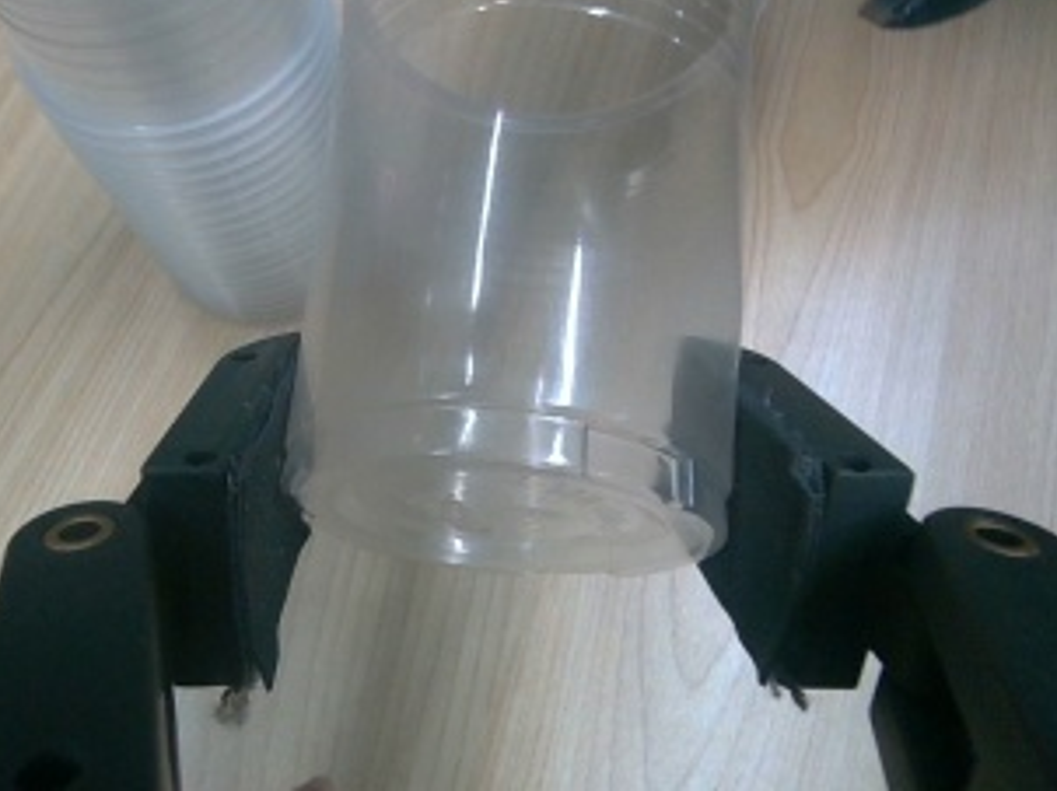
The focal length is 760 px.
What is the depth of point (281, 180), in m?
0.179
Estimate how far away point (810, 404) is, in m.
0.086
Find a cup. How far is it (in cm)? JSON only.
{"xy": [509, 442], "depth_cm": 7.3}
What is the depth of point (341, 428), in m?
0.079
